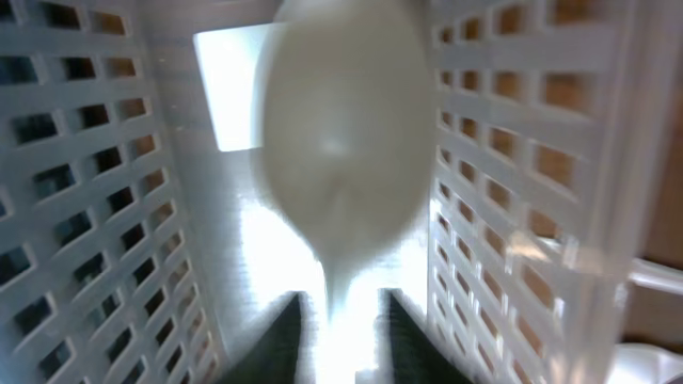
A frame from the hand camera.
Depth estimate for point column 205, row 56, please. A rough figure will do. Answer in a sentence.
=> Measured from the camera, point column 205, row 56 is 13 centimetres away.
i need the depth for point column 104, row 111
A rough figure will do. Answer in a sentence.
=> Looking through the camera, point column 104, row 111 is about 11 centimetres away.
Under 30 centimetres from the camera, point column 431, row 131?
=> yes
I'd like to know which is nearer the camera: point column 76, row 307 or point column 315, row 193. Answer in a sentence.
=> Of point column 76, row 307 and point column 315, row 193, the camera is closer to point column 76, row 307.
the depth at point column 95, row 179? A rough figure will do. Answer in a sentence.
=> In camera coordinates, point column 95, row 179 has a depth of 10 centimetres.
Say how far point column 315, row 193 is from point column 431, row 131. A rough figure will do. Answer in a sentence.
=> As the crow flies, point column 315, row 193 to point column 431, row 131 is 5 centimetres.
